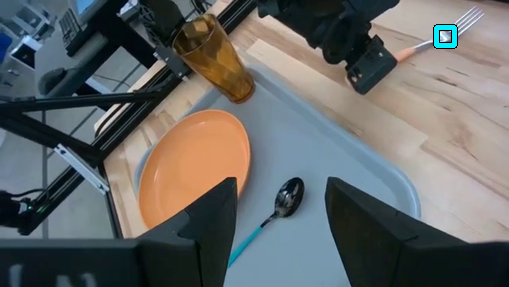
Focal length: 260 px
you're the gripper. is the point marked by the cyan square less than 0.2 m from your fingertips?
No.
